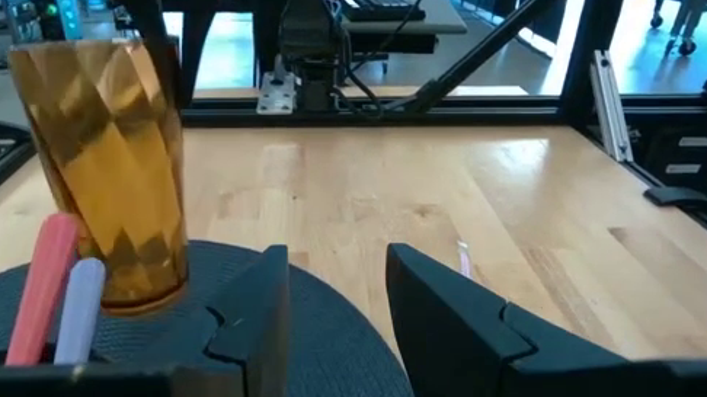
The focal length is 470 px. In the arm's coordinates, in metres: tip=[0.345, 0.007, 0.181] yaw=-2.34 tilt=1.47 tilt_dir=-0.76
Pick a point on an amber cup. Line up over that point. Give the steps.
Amber cup: pixel (104, 117)
Spot straight below the gripper: below the picture
Offset right in the picture ≈ -0.102 m
Offset up in the picture ≈ 0.130 m
Picture right, in the arm's axes = (cos(yaw), sin(yaw)) = (cos(-2.34), sin(-2.34)) = (-0.696, -0.718)
Picture up, in the arm's axes = (-sin(yaw), cos(yaw)) = (0.718, -0.696)
Move = offset right × picture right + offset up × picture up = -0.102 × (-0.696, -0.718) + 0.130 × (0.718, -0.696) = (0.164, -0.017) m
Goal = tip + move = (0.345, 0.007) + (0.164, -0.017) = (0.509, -0.010) m
Distance to move = √(0.164² + (-0.017)²) = 0.165 m
Lined up before moving (within 0.02 m)? 0.165 ≥ 0.02, so no
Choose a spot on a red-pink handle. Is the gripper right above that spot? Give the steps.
Red-pink handle: pixel (56, 246)
Spot straight below the gripper: below the picture
Offset right in the picture ≈ -0.133 m
Offset up in the picture ≈ 0.111 m
Picture right, in the arm's axes = (cos(yaw), sin(yaw)) = (cos(-2.34), sin(-2.34)) = (-0.696, -0.718)
Picture up, in the arm's axes = (-sin(yaw), cos(yaw)) = (0.718, -0.696)
Move = offset right × picture right + offset up × picture up = -0.133 × (-0.696, -0.718) + 0.111 × (0.718, -0.696) = (0.172, 0.018) m
Goal = tip + move = (0.345, 0.007) + (0.172, 0.018) = (0.517, 0.025) m
Distance to move = √(0.172² + 0.018²) = 0.173 m
Lined up (within 0.02 m)? 0.173 ≥ 0.02, so no
